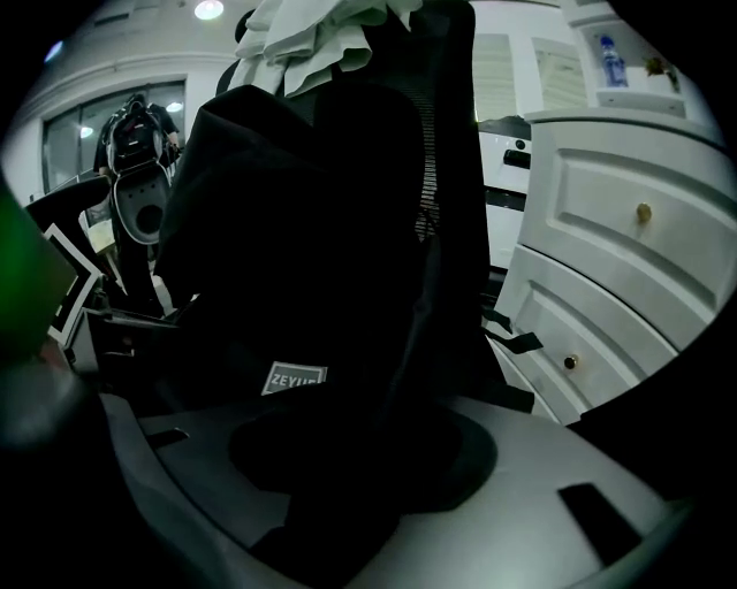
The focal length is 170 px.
How much distance separates the camera from the spot at pixel column 524, row 307?
Answer:
The depth is 10.4 inches.
How much distance separates the camera from the spot at pixel column 523, row 307?
Answer:
The depth is 10.5 inches.
How much distance separates the camera from the spot at pixel column 504, row 209?
Answer:
The depth is 28.4 inches.
How much distance separates the camera from the spot at pixel column 489, row 170?
Answer:
The depth is 26.7 inches.
How much distance separates the camera from the spot at pixel column 506, row 173?
Answer:
The depth is 24.9 inches.
